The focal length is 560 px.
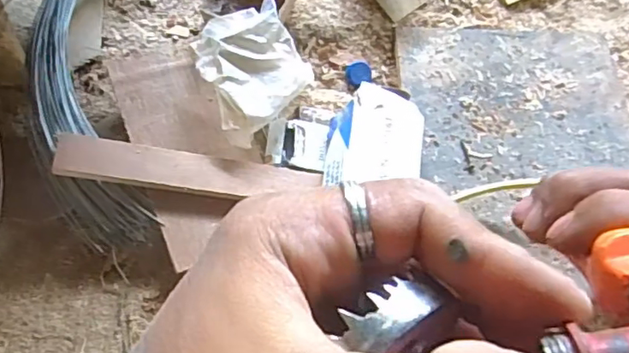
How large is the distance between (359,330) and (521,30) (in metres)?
0.74

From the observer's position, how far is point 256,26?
62.5cm

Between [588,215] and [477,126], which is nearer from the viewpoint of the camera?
[588,215]

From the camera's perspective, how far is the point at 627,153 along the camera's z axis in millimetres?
714

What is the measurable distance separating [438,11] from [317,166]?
30.0 cm

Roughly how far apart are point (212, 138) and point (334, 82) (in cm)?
18.6

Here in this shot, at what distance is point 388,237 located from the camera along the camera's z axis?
13.7cm

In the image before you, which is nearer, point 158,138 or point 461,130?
point 158,138

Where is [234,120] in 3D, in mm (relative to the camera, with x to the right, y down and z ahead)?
(-87, -60, 596)

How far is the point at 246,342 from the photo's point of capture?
0.373 feet

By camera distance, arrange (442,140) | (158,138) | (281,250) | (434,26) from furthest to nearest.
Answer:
(434,26), (442,140), (158,138), (281,250)

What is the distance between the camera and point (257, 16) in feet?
2.10

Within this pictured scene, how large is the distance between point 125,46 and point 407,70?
0.36 metres

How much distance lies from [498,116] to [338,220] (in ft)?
2.04

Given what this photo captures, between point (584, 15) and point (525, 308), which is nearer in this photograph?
point (525, 308)

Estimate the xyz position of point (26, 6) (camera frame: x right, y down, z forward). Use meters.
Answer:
(-0.358, -0.211, 0.650)

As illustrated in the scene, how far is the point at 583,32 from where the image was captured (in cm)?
78.8

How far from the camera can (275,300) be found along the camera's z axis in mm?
122

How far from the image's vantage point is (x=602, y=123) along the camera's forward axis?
723mm

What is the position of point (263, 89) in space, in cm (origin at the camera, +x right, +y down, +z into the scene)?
(-5.8, -9.7, 61.3)

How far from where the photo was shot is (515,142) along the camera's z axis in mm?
700

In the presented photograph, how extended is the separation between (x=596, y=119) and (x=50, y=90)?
2.126 feet

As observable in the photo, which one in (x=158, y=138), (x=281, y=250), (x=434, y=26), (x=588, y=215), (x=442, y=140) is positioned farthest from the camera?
(x=434, y=26)
